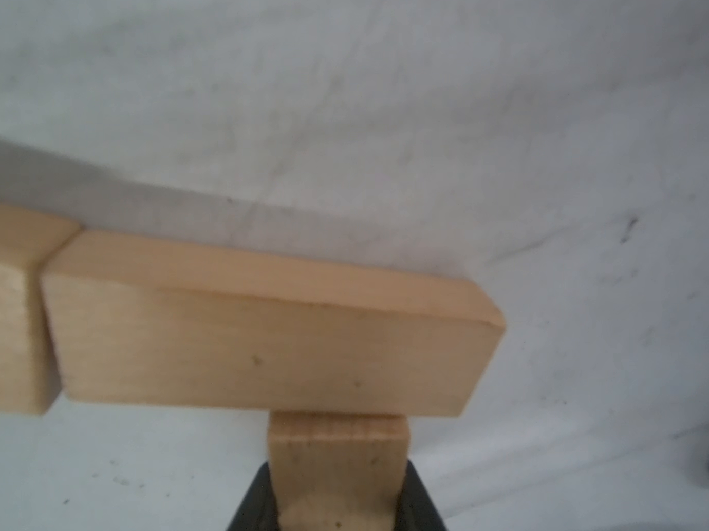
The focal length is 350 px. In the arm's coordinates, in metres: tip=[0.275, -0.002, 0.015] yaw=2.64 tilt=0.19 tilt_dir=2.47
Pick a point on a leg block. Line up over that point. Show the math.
Leg block: at (337, 508)
Going straight down, the gripper lands at: (339, 480)
Offset right in the picture ≈ -0.003 m
Offset up in the picture ≈ 0.010 m, after correcting for the viewing angle (in raw pixels, the point is below the landing spot)
Picture right, in the arm's axes = (cos(yaw), sin(yaw)) = (cos(2.64), sin(2.64)) = (-0.877, 0.481)
Picture up, in the arm's axes = (-sin(yaw), cos(yaw)) = (-0.481, -0.877)
Move = offset right × picture right + offset up × picture up = -0.003 × (-0.877, 0.481) + 0.010 × (-0.481, -0.877) = (-0.002, -0.010) m
Goal = tip + move = (0.275, -0.002) + (-0.002, -0.010) = (0.273, -0.012) m
Length of the move = √((-0.002)² + (-0.010)²) = 0.010 m
Lined up before the move (within 0.02 m)? 0.010 < 0.02, so yes
